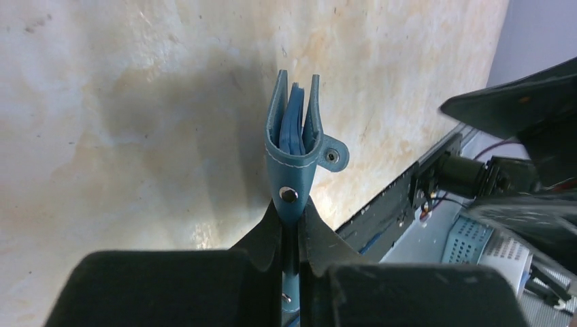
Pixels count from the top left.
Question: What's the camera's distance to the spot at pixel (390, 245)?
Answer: 42.6cm

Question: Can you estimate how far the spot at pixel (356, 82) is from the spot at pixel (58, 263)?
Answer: 22.2cm

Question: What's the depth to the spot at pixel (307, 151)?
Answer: 10.9cm

